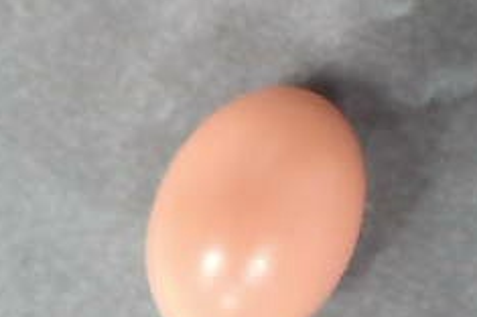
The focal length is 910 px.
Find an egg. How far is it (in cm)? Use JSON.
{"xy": [256, 222], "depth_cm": 18.1}
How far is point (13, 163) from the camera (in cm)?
23.2
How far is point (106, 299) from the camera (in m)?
0.223
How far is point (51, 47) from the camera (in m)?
0.233
